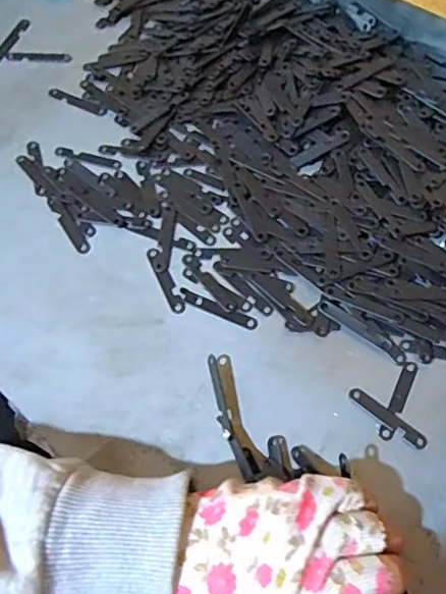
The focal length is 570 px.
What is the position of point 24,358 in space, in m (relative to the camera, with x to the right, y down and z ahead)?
(-0.120, 0.038, 0.364)

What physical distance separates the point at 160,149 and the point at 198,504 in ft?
0.870

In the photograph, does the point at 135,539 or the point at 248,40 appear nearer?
the point at 135,539

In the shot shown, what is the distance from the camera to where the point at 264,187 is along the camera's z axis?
401mm

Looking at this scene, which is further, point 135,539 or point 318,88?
point 318,88

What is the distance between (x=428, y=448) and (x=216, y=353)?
138mm

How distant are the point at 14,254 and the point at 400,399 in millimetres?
270

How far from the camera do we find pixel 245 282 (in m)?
0.373

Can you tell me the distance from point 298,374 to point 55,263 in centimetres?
17.8

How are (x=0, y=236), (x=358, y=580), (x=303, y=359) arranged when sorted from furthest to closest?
(x=0, y=236), (x=303, y=359), (x=358, y=580)

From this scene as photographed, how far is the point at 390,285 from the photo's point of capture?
35.4 cm

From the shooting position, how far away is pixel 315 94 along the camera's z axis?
42.5 cm

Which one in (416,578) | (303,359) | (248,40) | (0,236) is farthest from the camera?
(248,40)

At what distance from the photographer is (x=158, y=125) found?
44.1 centimetres

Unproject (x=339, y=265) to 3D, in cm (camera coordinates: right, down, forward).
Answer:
(7.5, -2.0, 36.5)

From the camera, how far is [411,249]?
36.6cm

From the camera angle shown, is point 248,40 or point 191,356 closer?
point 191,356

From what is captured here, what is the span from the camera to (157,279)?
38.2cm

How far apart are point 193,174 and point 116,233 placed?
0.069m

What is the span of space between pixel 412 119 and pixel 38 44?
1.018 feet

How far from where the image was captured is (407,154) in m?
0.394

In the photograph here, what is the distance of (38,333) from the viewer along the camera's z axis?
1.217ft

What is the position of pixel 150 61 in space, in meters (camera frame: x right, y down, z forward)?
(-0.055, -0.182, 0.474)
